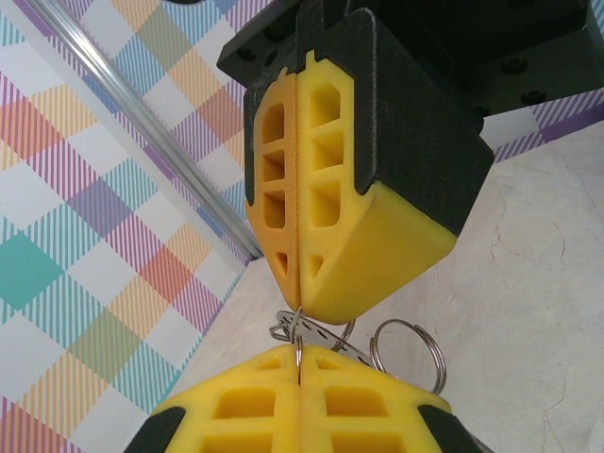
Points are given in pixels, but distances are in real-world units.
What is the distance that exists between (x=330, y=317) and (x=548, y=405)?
267 millimetres

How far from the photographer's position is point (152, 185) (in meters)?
0.794

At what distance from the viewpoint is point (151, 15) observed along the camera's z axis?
27.03 inches

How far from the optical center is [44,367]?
1.754ft

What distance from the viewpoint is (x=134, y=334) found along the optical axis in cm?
65.1

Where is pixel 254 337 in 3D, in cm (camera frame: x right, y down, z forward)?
(-6.8, 17.6, 59.4)

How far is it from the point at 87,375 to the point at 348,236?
64.0 centimetres

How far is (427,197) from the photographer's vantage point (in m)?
0.084

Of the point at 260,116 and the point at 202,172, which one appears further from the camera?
the point at 202,172

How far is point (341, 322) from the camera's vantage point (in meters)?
0.097

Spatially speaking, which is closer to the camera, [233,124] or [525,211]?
[525,211]

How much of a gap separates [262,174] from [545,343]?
1.026 feet

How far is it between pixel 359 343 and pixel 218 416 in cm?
39.6

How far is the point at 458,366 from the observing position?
334mm

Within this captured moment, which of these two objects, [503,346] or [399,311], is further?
[399,311]

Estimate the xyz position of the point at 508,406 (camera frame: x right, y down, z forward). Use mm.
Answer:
(163, 137, 282)

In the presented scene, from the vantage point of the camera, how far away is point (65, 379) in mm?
549
